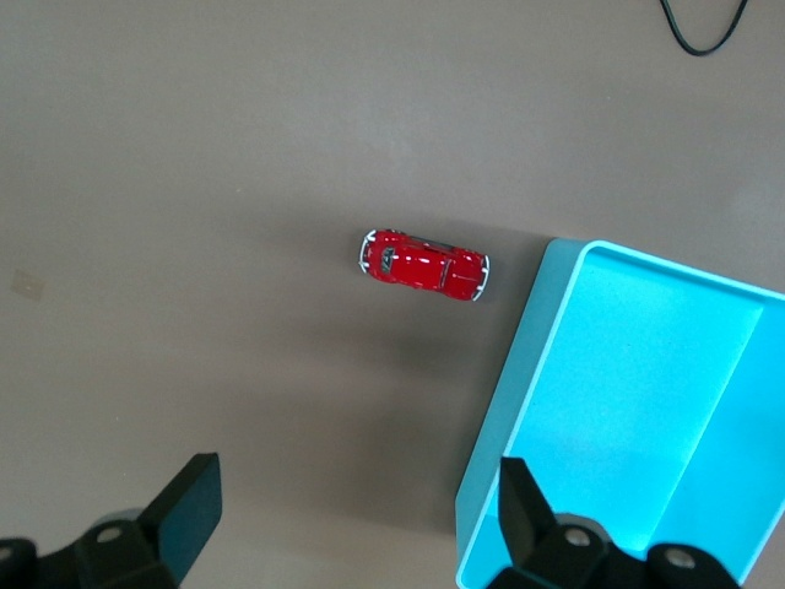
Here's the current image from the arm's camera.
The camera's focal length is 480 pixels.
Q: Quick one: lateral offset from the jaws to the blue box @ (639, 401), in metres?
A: Best guess: 0.256 m right.
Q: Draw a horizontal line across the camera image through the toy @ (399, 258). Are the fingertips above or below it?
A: In the camera image, the fingertips are below the toy @ (399, 258).
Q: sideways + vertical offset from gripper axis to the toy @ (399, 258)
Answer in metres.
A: It's 0.016 m right and 0.064 m up.
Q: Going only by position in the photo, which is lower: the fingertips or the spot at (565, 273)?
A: In the photo, the fingertips appear lower than the spot at (565, 273).
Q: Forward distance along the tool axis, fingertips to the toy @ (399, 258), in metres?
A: Around 0.249 m forward.
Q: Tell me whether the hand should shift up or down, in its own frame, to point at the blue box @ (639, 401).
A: The gripper should go down.
